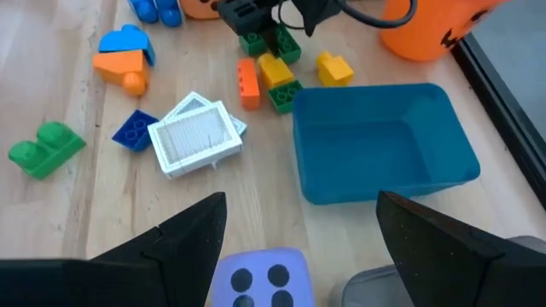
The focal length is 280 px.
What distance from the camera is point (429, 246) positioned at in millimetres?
74

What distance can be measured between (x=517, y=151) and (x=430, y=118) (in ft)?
0.438

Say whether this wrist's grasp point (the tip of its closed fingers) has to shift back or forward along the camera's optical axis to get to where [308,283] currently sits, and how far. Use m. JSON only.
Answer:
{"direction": "forward", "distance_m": 0.104}

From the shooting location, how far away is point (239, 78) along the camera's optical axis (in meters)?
0.363

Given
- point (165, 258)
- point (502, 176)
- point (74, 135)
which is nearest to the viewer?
point (165, 258)

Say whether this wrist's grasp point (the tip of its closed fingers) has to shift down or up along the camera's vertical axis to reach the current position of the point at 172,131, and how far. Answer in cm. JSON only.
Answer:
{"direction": "up", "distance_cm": 4.5}

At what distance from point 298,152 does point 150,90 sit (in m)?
0.223

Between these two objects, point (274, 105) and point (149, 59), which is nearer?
point (274, 105)

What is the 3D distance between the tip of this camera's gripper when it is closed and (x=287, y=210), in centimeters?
21.2

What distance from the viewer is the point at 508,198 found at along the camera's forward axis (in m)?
0.339

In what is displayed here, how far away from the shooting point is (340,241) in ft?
0.997

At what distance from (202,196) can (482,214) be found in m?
0.334

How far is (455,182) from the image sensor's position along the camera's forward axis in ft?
0.905

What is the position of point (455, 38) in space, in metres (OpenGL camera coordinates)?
(0.254, 0.163, -0.379)

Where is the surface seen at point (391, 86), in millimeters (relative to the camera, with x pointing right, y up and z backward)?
(138, 81, -323)

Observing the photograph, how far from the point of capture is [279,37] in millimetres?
412

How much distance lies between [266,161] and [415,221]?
0.267m

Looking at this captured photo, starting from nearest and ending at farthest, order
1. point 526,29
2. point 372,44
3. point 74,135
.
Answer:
point 74,135 → point 372,44 → point 526,29

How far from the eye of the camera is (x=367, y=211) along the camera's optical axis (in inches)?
12.65

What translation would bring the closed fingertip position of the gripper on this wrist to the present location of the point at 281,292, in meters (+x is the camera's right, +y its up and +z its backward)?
(-0.005, -0.086, -0.098)

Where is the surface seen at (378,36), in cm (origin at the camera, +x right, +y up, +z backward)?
(17.4, 19.9, -45.5)

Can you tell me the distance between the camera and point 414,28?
1.234 ft

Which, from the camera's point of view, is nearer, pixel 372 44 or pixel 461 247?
pixel 461 247

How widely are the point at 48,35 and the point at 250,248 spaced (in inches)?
17.36

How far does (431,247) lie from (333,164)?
0.275m

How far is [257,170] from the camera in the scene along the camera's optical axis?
33.6 centimetres
